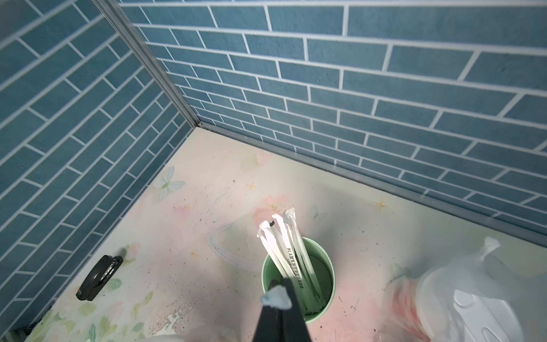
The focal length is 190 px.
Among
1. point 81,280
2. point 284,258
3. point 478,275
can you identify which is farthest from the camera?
point 81,280

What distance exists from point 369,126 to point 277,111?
21.5cm

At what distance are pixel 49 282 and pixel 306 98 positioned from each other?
820 millimetres

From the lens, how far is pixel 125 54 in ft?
1.688

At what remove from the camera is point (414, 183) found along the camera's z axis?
448 millimetres

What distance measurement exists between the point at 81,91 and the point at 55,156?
0.159 m

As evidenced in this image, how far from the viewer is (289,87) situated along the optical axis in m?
0.398

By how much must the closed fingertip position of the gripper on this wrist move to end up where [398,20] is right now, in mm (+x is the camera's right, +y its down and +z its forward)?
(147, -227, 136)

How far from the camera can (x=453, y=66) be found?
0.786ft

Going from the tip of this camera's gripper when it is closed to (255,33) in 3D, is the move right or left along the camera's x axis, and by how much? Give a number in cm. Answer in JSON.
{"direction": "left", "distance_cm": 3.7}

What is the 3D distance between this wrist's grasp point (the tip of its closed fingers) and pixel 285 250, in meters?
0.202

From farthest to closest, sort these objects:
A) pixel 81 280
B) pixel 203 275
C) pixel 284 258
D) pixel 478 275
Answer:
1. pixel 81 280
2. pixel 203 275
3. pixel 284 258
4. pixel 478 275

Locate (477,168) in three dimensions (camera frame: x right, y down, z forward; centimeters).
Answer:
(34.9, -1.6, 33.3)

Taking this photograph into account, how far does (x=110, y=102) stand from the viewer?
52.0cm

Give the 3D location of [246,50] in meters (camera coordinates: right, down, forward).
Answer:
(-0.057, -0.232, 0.375)

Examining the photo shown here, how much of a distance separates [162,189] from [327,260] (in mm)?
548

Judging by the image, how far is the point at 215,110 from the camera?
634 mm

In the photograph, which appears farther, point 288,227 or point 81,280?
point 81,280

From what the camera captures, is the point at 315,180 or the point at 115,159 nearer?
the point at 315,180

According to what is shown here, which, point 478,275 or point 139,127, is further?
point 139,127

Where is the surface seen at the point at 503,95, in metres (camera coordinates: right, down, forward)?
(0.282, -0.095, 0.238)

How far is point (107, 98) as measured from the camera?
51.2cm

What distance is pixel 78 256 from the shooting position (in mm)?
571

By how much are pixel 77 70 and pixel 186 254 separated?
1.580ft

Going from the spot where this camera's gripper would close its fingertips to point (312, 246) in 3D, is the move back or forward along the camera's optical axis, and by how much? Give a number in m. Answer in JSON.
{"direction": "forward", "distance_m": 0.210}

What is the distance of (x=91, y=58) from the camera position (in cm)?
46.3

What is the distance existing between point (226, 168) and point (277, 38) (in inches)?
14.51
